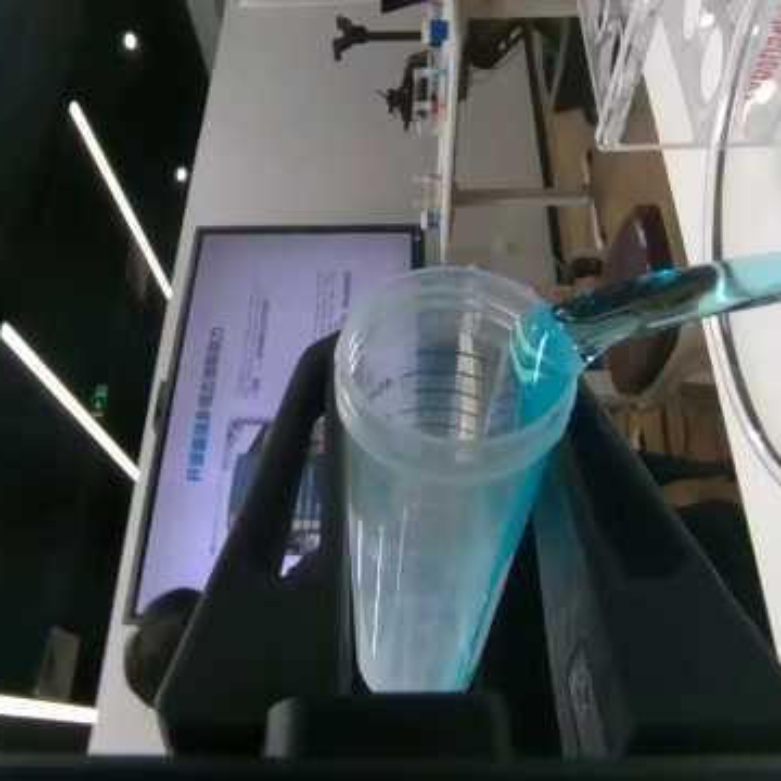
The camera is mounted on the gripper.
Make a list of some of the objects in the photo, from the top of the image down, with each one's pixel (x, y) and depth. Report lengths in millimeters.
1. brown stool: [638, 246]; 1172 mm
2. large display screen: [259, 298]; 3295 mm

